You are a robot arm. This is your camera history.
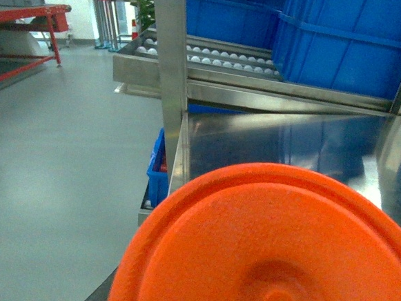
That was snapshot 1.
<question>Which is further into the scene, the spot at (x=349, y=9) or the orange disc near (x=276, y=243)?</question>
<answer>The spot at (x=349, y=9).</answer>
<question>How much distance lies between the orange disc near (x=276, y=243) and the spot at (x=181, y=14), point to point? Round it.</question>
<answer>0.60 metres.</answer>
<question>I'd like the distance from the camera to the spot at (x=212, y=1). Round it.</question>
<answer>1.09 metres.</answer>
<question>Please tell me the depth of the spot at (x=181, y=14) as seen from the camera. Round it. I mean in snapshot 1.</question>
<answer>0.59 metres.</answer>
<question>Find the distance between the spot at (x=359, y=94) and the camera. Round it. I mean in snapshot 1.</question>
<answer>0.76 metres.</answer>
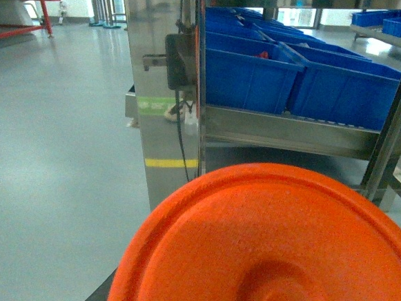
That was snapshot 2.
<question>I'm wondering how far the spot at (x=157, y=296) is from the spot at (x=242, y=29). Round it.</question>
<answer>1.52 metres.</answer>
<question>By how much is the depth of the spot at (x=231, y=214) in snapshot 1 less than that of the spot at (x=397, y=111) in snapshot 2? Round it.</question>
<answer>0.67 metres.</answer>
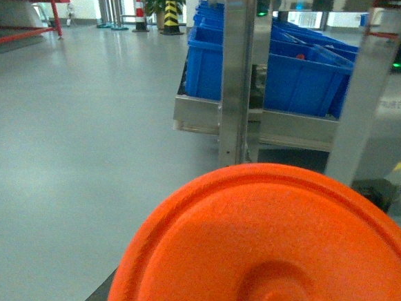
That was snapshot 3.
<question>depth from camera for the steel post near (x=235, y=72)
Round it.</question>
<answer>0.70 metres.</answer>
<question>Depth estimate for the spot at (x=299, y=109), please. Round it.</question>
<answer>0.86 metres.</answer>
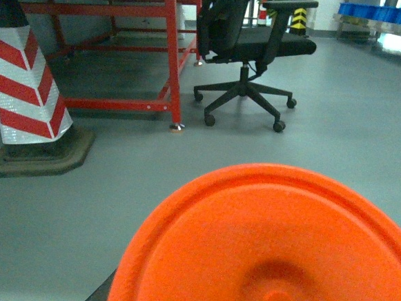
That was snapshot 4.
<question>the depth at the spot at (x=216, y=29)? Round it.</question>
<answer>1.37 metres.</answer>
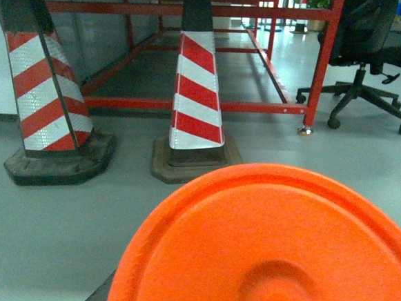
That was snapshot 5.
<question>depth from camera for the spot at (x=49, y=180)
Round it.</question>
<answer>1.03 metres.</answer>
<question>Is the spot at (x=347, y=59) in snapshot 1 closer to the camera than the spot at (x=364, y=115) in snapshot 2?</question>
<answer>Yes.</answer>
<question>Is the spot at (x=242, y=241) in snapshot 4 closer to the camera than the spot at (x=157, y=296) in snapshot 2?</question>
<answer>No.</answer>
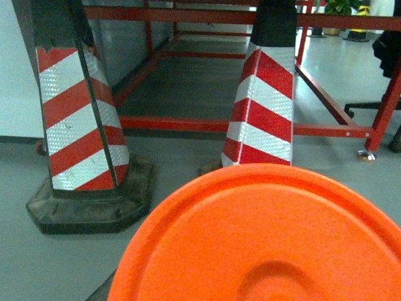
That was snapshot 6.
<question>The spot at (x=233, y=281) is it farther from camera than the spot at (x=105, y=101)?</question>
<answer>No.</answer>
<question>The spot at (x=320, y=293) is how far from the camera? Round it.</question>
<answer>0.08 metres.</answer>
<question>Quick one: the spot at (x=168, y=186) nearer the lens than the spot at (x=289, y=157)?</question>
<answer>No.</answer>
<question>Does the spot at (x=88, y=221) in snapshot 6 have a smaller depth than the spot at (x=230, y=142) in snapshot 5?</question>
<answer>Yes.</answer>
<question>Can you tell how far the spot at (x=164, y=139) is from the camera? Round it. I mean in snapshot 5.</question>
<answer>1.29 metres.</answer>
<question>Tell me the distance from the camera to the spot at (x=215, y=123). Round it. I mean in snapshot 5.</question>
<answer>1.05 metres.</answer>
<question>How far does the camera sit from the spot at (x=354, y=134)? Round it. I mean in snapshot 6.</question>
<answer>1.14 metres.</answer>
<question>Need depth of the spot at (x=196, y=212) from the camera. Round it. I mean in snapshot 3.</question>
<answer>0.08 metres.</answer>
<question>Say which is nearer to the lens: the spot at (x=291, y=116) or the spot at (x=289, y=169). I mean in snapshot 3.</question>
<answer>The spot at (x=289, y=169).</answer>
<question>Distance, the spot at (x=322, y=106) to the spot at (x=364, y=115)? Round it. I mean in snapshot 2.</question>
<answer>0.15 metres.</answer>
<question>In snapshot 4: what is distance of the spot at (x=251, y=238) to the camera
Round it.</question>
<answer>0.10 metres.</answer>
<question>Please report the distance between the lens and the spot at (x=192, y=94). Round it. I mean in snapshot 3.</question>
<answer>0.85 metres.</answer>
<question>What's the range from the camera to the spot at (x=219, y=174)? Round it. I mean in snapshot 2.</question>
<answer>0.09 metres.</answer>
